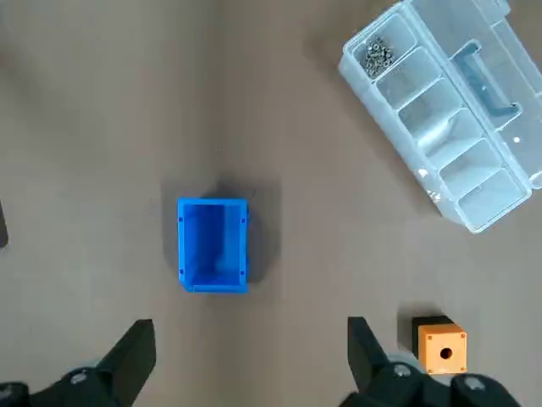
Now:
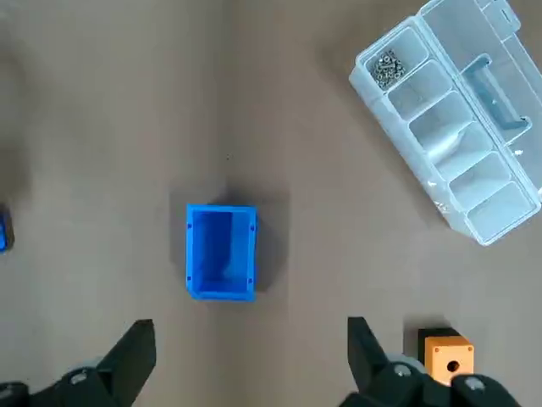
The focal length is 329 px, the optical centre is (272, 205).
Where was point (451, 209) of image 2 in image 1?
[442, 197]
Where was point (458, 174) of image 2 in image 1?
[448, 161]
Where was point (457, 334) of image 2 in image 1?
[450, 322]
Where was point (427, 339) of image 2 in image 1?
[420, 327]
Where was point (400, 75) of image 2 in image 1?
[389, 63]
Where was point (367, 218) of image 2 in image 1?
[358, 208]
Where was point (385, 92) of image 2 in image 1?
[374, 81]
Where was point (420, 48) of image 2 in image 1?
[408, 35]
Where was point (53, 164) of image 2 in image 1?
[43, 161]
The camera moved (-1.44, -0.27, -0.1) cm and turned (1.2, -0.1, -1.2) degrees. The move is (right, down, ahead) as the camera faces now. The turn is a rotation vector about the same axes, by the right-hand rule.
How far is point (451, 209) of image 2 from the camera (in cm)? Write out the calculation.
Match in image 1: (442, 197)
Lens distortion: small
Without the rotation = (442, 197) rotated by (-1.2, 0.1, 1.2) degrees = (443, 207)
Parallax in x = 443 - 451 = -8 px, too small to triangulate
Depth by eye: about 54.3 cm
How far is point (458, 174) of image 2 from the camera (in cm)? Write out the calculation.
Match in image 1: (448, 161)
Lens distortion: small
Without the rotation = (448, 161) rotated by (-1.2, 0.1, 1.2) degrees = (449, 172)
Parallax in x = 449 - 458 = -9 px, too small to triangulate
Depth by eye: about 49.4 cm
